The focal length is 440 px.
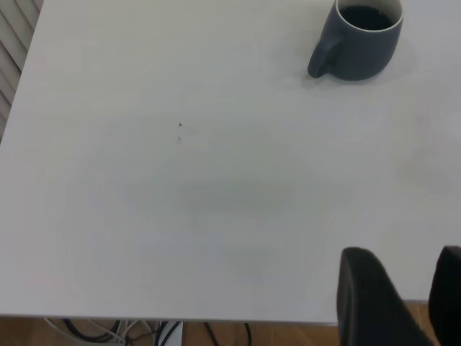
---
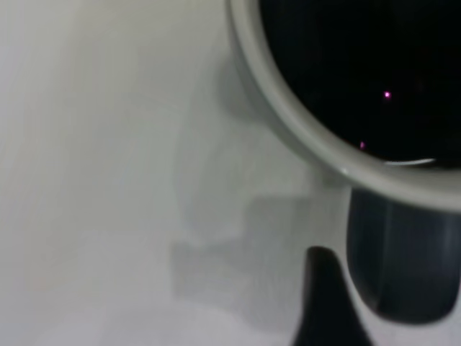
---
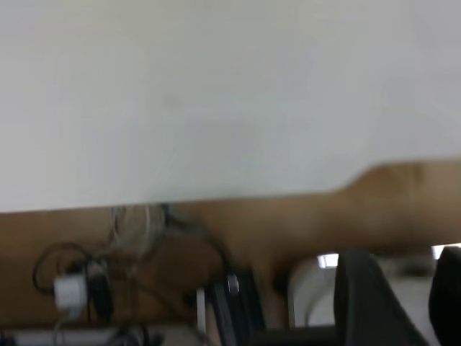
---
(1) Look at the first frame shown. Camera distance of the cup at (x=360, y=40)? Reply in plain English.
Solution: Its depth is about 20.2 inches.
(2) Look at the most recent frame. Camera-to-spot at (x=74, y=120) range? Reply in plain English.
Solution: 17.4 inches.
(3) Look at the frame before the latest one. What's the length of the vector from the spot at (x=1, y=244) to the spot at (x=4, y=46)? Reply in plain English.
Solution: My estimate is 3.5 inches.
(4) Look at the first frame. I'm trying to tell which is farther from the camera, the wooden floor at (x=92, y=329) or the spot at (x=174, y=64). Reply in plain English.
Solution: Looks like the wooden floor at (x=92, y=329).
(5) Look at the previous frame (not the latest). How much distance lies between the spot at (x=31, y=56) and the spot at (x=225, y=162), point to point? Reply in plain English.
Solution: About 3.8 inches, straight-line.
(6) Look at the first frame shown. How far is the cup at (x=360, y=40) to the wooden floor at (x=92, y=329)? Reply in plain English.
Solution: I get 43.8 inches.
